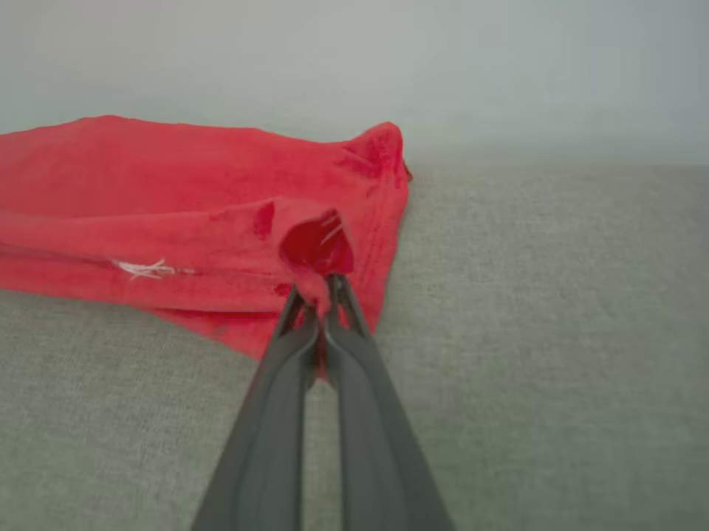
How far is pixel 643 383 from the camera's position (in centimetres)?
15.3

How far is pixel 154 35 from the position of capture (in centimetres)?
29.9

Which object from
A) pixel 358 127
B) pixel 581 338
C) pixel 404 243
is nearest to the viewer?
pixel 581 338

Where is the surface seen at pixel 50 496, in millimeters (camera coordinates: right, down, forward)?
(-112, 86, 119)

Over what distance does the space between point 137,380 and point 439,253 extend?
0.515ft

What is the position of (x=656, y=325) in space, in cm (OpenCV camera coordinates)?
(13.4, 2.7, 17.0)

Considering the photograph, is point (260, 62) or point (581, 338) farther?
point (260, 62)

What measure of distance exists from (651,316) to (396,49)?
270 mm

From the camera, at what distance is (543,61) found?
319mm

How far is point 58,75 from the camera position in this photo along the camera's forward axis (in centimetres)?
32.5

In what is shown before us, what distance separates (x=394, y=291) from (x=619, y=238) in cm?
12.8

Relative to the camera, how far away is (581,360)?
159mm

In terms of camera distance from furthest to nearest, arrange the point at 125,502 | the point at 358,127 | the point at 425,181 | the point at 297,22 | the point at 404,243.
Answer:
the point at 358,127
the point at 297,22
the point at 425,181
the point at 404,243
the point at 125,502

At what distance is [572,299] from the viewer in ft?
0.584

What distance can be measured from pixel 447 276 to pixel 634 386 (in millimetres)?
85

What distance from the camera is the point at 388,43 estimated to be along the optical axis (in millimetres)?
308

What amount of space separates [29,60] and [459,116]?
16.87 inches

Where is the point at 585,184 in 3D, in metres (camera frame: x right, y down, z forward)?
(0.142, -0.050, 0.235)

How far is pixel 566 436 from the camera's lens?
14.0 cm

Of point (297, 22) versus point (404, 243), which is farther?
point (297, 22)

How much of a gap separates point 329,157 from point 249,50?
15.4 centimetres

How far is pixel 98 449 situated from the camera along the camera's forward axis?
13.0 cm
